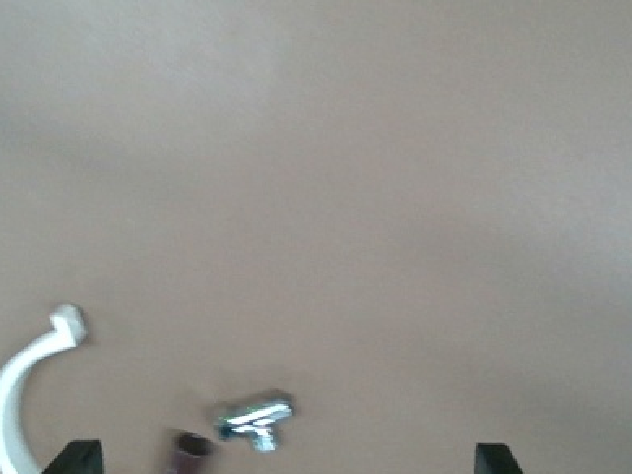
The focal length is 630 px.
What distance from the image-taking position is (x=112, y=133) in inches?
18.58

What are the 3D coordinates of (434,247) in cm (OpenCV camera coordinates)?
(8.8, 0.8, 46.6)

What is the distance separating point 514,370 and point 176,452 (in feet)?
0.872

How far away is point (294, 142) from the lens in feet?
1.516

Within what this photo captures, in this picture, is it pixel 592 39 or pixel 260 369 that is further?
pixel 260 369

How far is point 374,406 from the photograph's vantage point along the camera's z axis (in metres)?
0.490

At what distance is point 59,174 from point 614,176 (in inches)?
16.19

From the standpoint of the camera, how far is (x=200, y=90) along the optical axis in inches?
18.18

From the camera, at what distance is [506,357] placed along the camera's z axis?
0.476 metres

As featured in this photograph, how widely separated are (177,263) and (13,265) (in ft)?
0.431

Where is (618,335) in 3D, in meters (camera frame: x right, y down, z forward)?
(0.227, 0.074, 0.466)

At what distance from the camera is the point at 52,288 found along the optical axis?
0.495 metres

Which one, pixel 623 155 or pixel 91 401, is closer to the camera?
pixel 623 155

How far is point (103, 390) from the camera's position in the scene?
506mm

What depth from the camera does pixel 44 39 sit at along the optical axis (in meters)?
0.465

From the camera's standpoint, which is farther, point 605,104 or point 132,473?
point 132,473

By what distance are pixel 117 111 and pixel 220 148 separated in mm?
81

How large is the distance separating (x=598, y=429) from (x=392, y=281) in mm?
198

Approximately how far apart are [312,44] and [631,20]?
0.223 meters

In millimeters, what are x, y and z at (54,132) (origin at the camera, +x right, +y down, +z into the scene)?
(-196, -79, 475)

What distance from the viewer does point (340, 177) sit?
1.521ft
